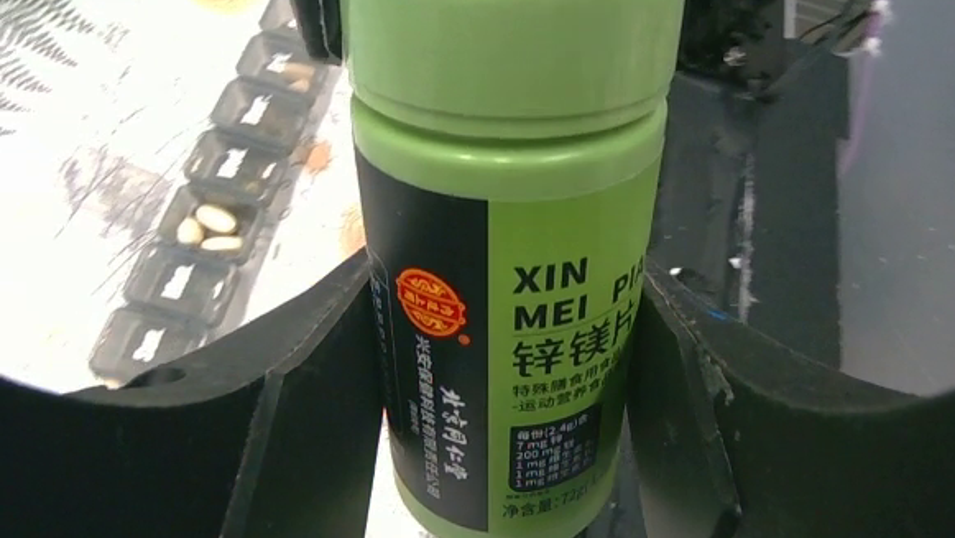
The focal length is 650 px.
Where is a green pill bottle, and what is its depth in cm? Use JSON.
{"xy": [510, 51], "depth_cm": 7.4}
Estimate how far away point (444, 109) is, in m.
0.08
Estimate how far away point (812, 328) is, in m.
0.33
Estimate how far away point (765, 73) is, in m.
0.39
